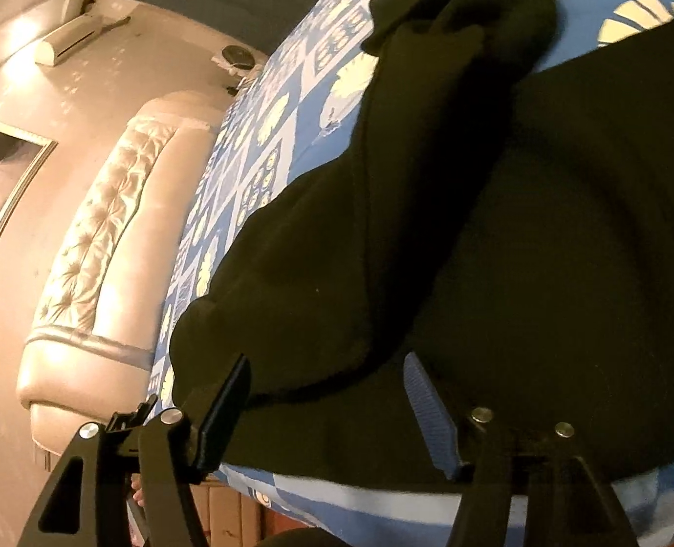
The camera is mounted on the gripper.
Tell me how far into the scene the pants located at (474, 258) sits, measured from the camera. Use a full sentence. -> Measured from the camera, the pants located at (474, 258) is 113 millimetres away.
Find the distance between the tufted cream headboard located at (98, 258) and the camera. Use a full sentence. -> The distance from the camera to the tufted cream headboard located at (98, 258) is 933 millimetres.
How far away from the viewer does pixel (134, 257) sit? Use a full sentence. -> Seen from the camera, pixel (134, 257) lies at a depth of 994 millimetres.
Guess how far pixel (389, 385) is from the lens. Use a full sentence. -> The z-distance from the camera to pixel (389, 385) is 130 millimetres.
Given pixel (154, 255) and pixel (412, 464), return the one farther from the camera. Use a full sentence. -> Checking pixel (154, 255) against pixel (412, 464), the farther from the camera turns out to be pixel (154, 255).
